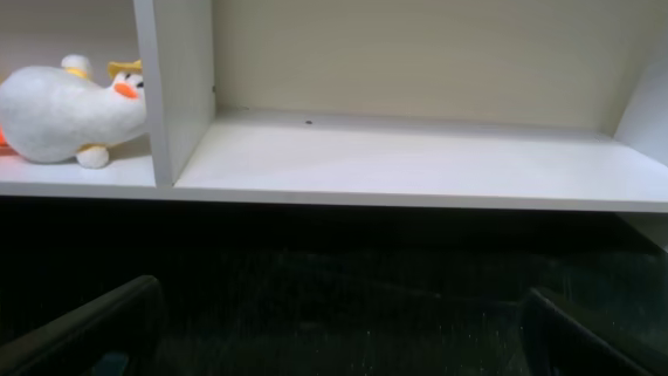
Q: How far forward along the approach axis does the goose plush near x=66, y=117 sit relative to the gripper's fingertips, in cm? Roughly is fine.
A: 19
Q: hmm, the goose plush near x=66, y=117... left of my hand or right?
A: left
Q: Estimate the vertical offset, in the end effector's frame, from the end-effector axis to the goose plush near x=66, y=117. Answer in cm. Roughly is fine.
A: down by 3
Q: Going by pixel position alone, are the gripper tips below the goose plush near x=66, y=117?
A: yes
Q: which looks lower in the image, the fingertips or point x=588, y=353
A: point x=588, y=353
